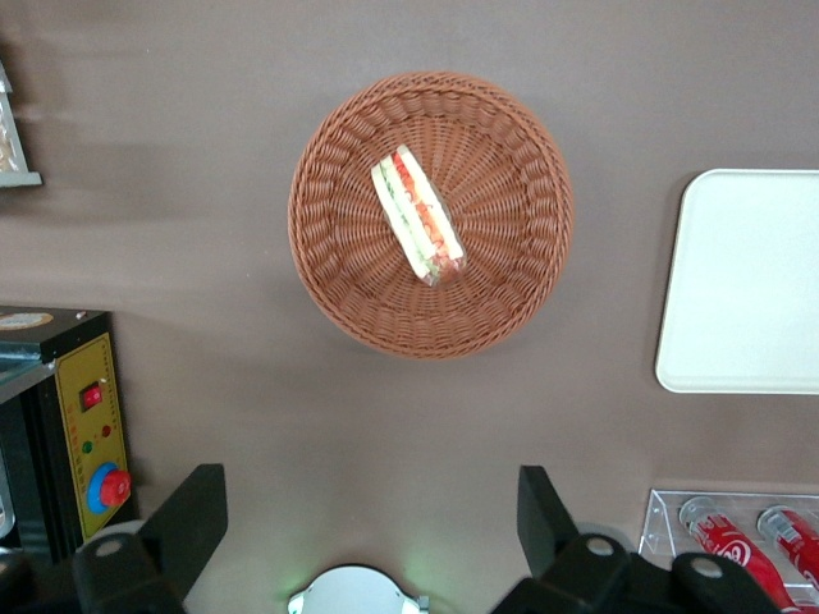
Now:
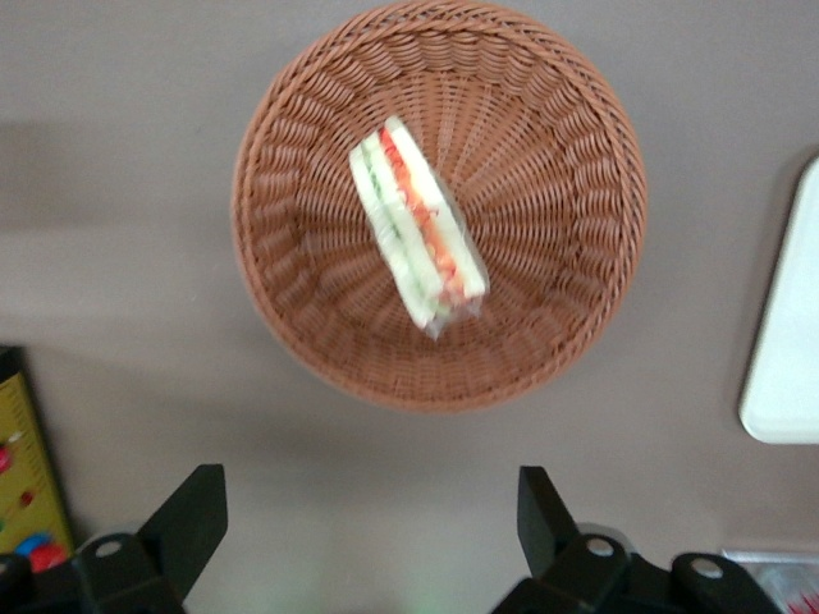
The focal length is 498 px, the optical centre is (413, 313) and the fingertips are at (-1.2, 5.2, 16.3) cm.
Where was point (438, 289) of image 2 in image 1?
[432, 254]
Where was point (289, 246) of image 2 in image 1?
[325, 234]
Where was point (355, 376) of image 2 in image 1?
[369, 330]
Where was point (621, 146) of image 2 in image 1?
[554, 168]
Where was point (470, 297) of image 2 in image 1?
[453, 259]
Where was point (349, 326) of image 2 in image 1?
[365, 296]
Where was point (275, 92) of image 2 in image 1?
[325, 126]
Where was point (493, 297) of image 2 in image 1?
[470, 275]
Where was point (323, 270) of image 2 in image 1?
[347, 253]
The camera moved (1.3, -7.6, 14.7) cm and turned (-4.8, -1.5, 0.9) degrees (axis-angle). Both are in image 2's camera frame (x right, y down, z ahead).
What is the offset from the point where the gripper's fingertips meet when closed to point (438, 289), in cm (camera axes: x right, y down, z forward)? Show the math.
Same point in image 1: (432, 254)
Lens distortion: small
With the camera's turn undone = (432, 254) rotated by (4.8, 1.5, -0.9) degrees = (444, 211)
Shift in y = 211 − 289 = -78 px
Pixels from centre = 211 − 313 = -102 px
Depth = (focal length × move down − pixels from centre × move ahead) / shift = (498 × (-7.6) − (-102) × 14.7) / (-78) = (-3784.8 − (-1499.4)) / (-78) = -2285.4 / (-78) = 29.3 cm
Right of the camera = (x − centre x) × depth / focal length = (438 − 413) × 29.3 / 498 = 1.5 cm
Down from the camera = (y − centre y) × depth / focal length = (289 − 313) × 29.3 / 498 = -1.4 cm
Offset = (right, down, depth) − fingertips = (1.5, -1.4, 29.3) − (-1.2, 5.2, 16.3) = (2.7, -6.6, 13.0) cm
If I closed now, would that point be between the fingertips? no
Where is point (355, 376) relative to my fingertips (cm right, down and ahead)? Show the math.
Same point in image 1: (369, 330)
Lens distortion: small
With the camera's turn undone = (369, 330) rotated by (4.8, 1.5, -0.9) degrees = (382, 289)
Shift in y = 289 − 376 = -87 px
Pixels from centre = 289 − 313 = -24 px
Depth = (focal length × move down − pixels from centre × move ahead) / shift = (498 × (-7.6) − (-24) × 14.7) / (-87) = (-3784.8 − (-352.8)) / (-87) = -3432 / (-87) = 39.4 cm
Right of the camera = (x − centre x) × depth / focal length = (355 − 413) × 39.4 / 498 = -4.6 cm
Down from the camera = (y − centre y) × depth / focal length = (376 − 313) × 39.4 / 498 = 5.0 cm
Offset = (right, down, depth) − fingertips = (-4.6, 5.0, 39.4) − (-1.2, 5.2, 16.3) = (-3.4, -0.2, 23.1) cm
If I closed now, would that point be between the fingertips? no
